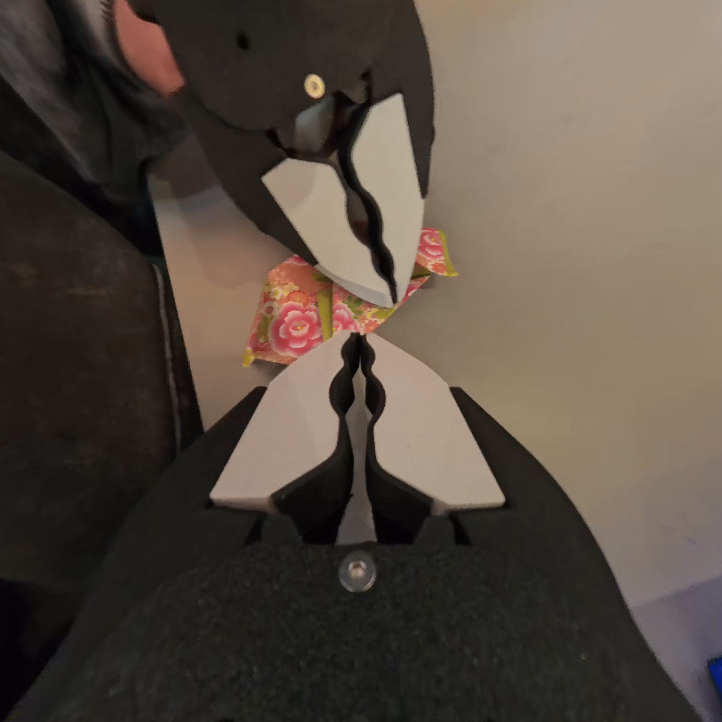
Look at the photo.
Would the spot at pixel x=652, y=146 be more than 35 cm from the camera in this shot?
Nope.

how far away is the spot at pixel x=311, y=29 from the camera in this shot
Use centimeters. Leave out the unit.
9.5

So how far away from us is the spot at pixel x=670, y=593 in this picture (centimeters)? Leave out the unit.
15.3

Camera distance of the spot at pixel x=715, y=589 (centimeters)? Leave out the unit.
15.2

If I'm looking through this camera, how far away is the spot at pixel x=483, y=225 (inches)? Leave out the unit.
7.5

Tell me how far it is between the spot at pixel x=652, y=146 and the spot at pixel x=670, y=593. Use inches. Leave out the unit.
10.2

